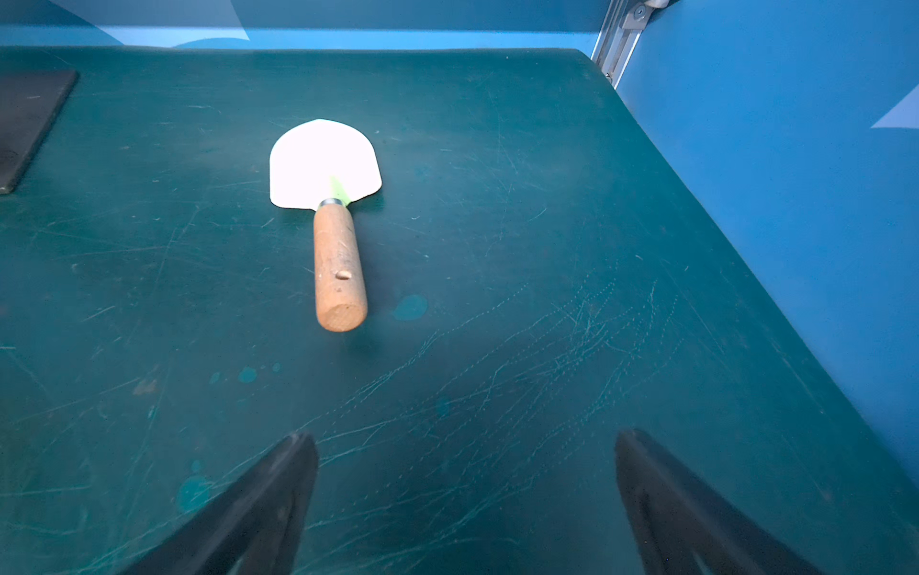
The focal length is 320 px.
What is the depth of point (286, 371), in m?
0.170
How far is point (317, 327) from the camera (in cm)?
18.5
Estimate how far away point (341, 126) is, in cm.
28.8
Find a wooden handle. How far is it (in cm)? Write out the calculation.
Pixel: (340, 276)
Endpoints: (315, 268), (360, 266)
Size in pixels = √((360 - 315)² + (268 - 266)²) = 45 px
Real size ≈ 2.5 cm
Depth = focal length × real size / size in pixels = 320 × 2.5 / 45 = 17.8 cm
